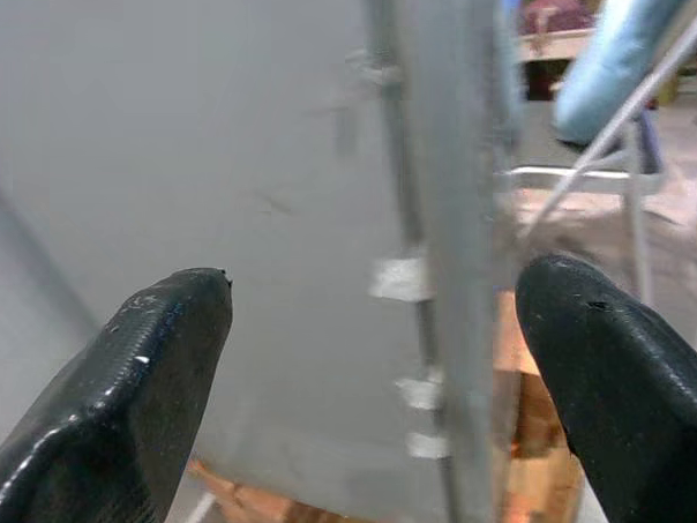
How far apart, point to point, are pixel column 255, row 132 and pixel column 626, row 148? I need it in mm. Return JSON.
Answer: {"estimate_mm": 777}
Of pixel column 449, row 79 and pixel column 442, row 226, which has the smaller depth? Return JSON.
Answer: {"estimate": "pixel column 449, row 79"}
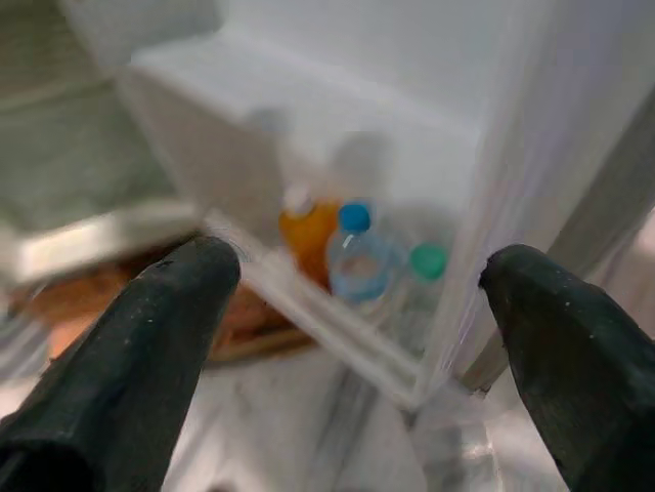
How far apart, point to point, are pixel column 339, row 346 and pixel column 570, row 343? I need it in mm. Return JSON.
Answer: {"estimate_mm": 411}
Of pixel column 570, row 343 and pixel column 223, row 459, which has the smaller depth? Return JSON.
Answer: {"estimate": "pixel column 570, row 343"}
